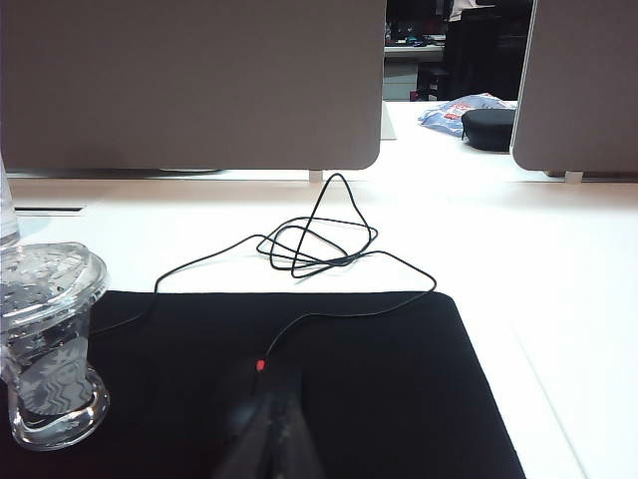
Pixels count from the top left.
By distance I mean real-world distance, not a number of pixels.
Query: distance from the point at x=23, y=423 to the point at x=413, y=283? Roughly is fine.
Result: ~0.33 meters
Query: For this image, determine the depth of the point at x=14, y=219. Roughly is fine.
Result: ~0.55 meters
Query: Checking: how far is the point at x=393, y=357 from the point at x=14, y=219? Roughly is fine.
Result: ~0.49 meters
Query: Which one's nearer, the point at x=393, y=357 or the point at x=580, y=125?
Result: the point at x=393, y=357
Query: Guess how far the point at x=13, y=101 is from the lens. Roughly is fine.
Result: ~0.70 meters
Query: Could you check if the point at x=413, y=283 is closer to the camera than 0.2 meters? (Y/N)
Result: N
